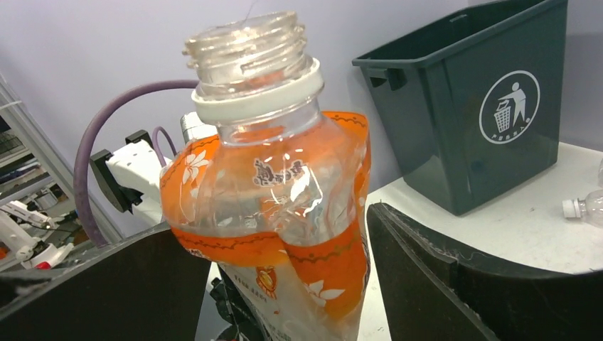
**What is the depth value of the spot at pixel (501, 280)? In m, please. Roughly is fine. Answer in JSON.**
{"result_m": 0.06}

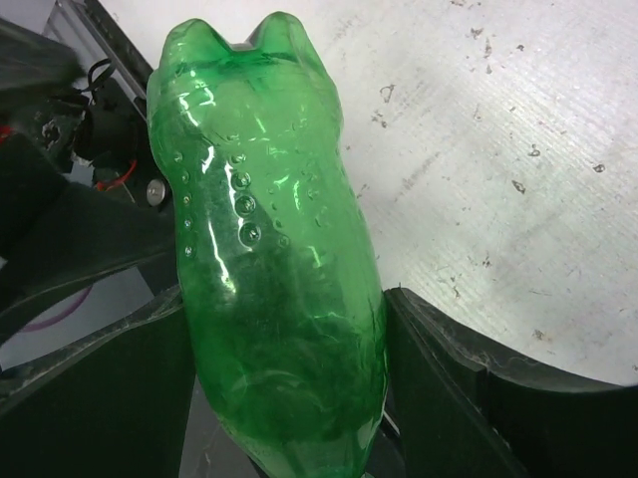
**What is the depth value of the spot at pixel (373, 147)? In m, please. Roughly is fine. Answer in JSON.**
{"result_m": 0.34}

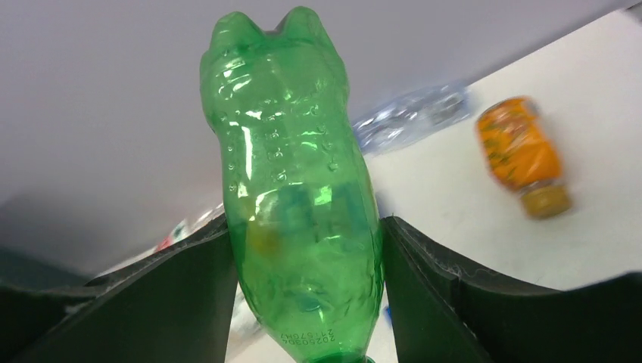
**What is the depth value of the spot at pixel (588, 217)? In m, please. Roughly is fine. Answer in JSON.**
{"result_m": 0.30}

